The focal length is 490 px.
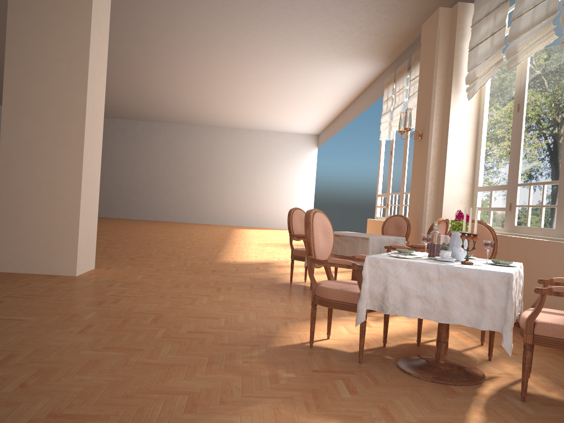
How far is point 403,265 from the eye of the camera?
2.71m

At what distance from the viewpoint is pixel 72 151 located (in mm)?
5382

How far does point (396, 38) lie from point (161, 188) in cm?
1341

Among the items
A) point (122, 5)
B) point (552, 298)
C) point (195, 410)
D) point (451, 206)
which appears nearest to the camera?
point (195, 410)

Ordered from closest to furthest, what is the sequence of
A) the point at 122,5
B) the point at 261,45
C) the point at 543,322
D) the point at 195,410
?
1. the point at 195,410
2. the point at 543,322
3. the point at 122,5
4. the point at 261,45

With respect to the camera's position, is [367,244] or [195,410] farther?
[367,244]

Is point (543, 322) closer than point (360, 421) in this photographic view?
No

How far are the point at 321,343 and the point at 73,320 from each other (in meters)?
1.80

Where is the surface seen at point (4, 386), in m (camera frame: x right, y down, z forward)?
(-1.29, 0.79, 2.28)

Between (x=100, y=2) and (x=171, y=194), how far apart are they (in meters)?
14.6

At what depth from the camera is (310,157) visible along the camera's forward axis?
20.3 meters

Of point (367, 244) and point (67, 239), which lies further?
point (67, 239)

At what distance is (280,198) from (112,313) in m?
16.5

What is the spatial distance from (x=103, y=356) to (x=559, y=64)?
4.33m

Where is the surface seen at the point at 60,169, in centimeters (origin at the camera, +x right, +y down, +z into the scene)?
(-244, -52, 538)

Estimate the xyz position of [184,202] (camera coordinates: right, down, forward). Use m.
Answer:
(-3.99, -0.59, 19.95)

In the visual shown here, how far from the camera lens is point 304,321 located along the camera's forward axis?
402 cm

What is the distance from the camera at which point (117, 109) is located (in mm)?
17493

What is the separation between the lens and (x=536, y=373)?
9.98ft

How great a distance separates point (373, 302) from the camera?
279cm

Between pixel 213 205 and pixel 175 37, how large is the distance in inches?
440

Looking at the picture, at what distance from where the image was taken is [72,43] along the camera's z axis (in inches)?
211

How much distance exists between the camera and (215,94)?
1398cm
